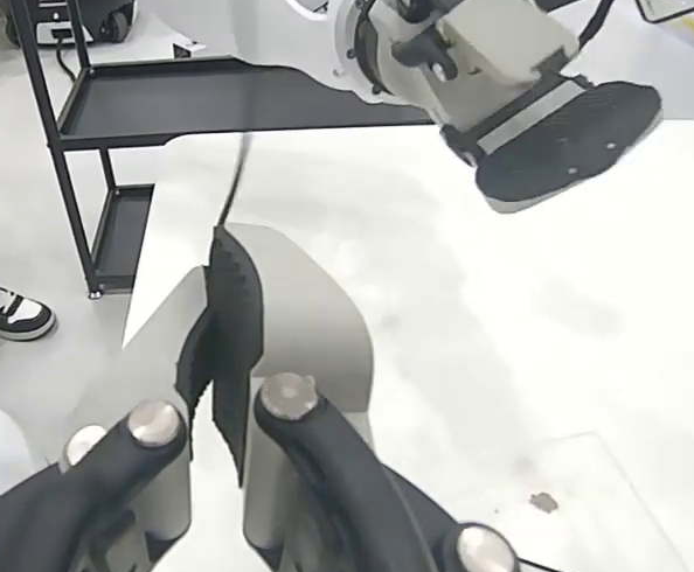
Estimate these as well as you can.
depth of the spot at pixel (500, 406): 372 mm.
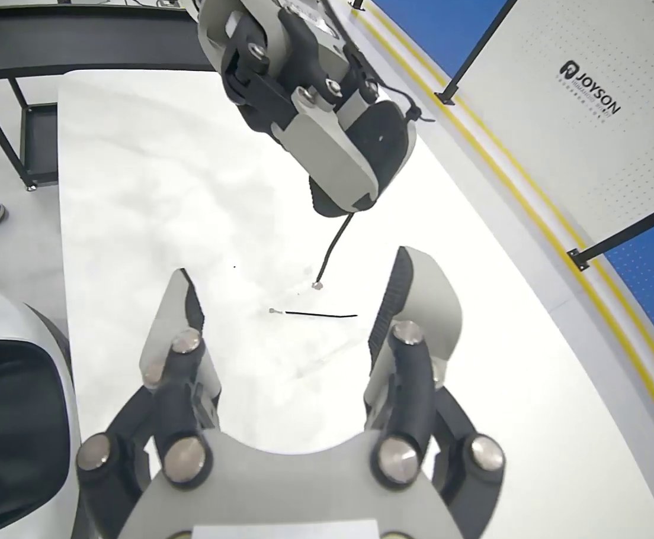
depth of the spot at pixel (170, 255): 281 mm.
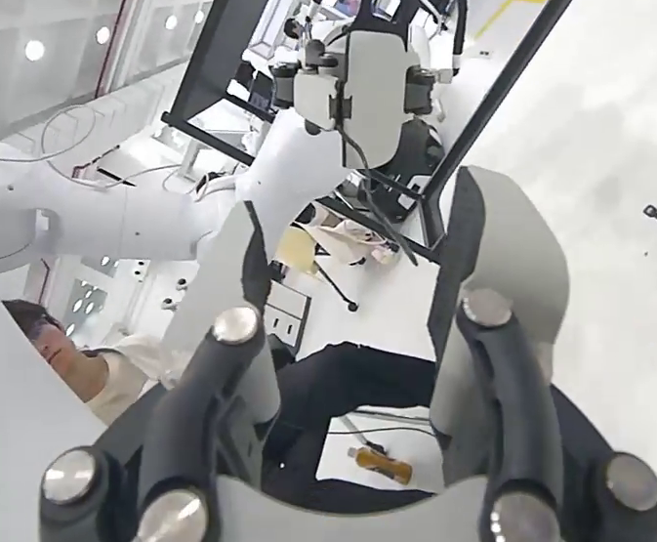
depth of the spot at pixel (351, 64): 183 mm.
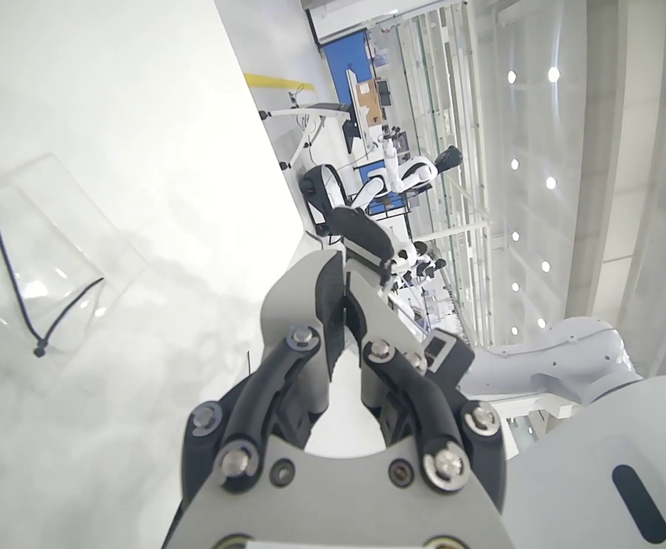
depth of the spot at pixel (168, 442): 241 mm.
